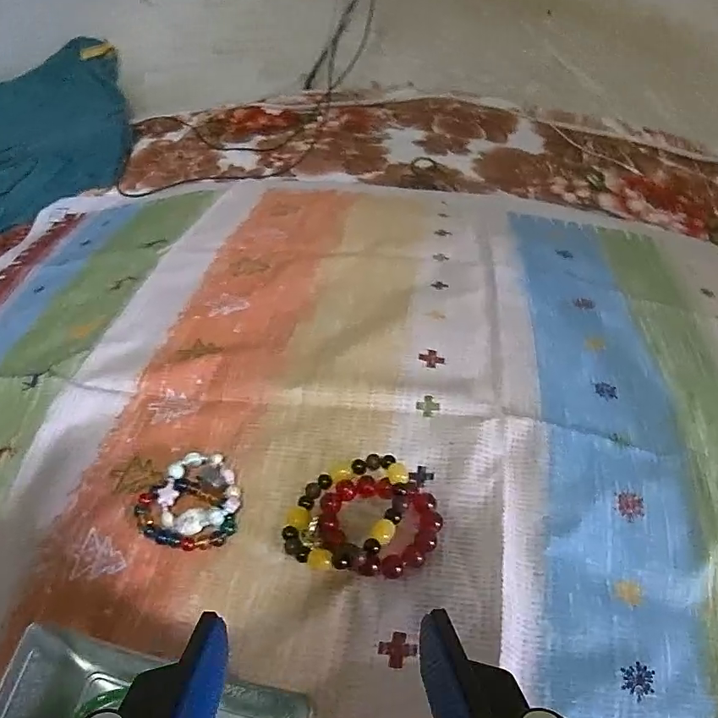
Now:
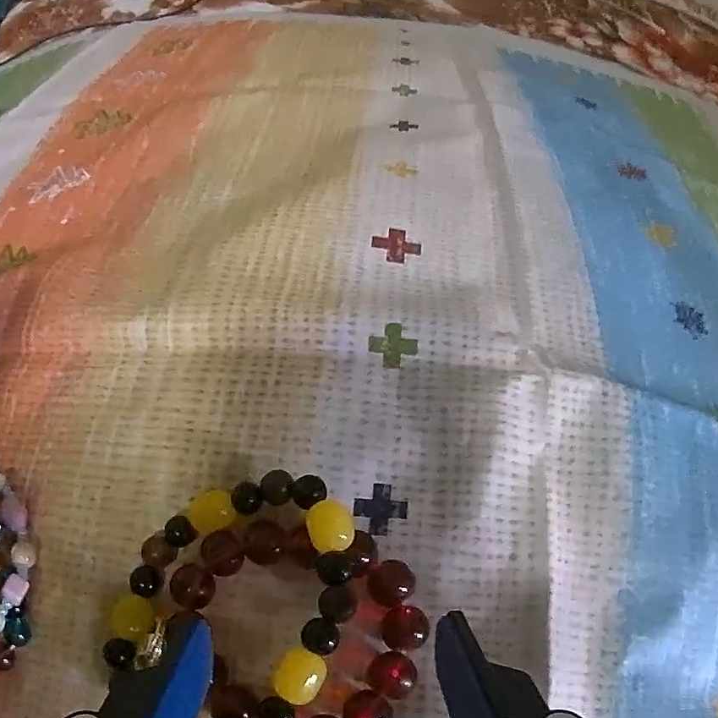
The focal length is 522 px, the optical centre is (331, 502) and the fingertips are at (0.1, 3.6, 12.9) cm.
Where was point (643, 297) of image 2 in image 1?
[573, 380]
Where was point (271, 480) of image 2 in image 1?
[370, 458]
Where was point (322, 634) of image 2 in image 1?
[393, 513]
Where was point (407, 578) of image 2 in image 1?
[433, 501]
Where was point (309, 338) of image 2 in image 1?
[386, 402]
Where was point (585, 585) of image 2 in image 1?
[523, 513]
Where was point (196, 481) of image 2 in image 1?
[331, 462]
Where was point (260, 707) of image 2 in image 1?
[363, 549]
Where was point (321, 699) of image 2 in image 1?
[392, 546]
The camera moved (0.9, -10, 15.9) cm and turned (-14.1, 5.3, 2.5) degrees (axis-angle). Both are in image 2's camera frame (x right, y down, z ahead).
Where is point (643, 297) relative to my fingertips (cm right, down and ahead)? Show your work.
In image 1: (573, 380)
Lens distortion: too large to triangulate
Depth: about 19.1 cm
Right of the camera: about 14.0 cm
Down from the camera: about -9.3 cm
Offset = (right, down, depth) - fingertips = (14.0, -9.3, 19.1) - (0.1, 3.6, 12.9) = (13.9, -12.9, 6.2) cm
Between the fingers? no
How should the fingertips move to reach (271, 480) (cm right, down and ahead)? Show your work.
In image 1: (370, 458)
Lens distortion: small
With the camera's turn undone = (370, 458) rotated by (14.1, -5.3, -2.5) degrees = (317, 323)
Disparity in y = 323 - 480 = -157 px
Pixels from centre = 323 - 502 = -179 px
Depth = (focal length * move down - pixels from centre * move ahead) / disparity = (522 * (-10) - (-179) * 15.9) / (-157) = (-5220 - (-2846.1)) / (-157) = -2373.9 / (-157) = 15.1 cm
Right of the camera = (x - centre x) * depth / focal length = (271 - 331) * 15.1 / 522 = -1.7 cm
Down from the camera = (y - centre y) * depth / focal length = (480 - 502) * 15.1 / 522 = -0.6 cm
Offset = (right, down, depth) - fingertips = (-1.7, -0.6, 15.1) - (0.1, 3.6, 12.9) = (-1.8, -4.2, 2.2) cm
Between the fingers? no
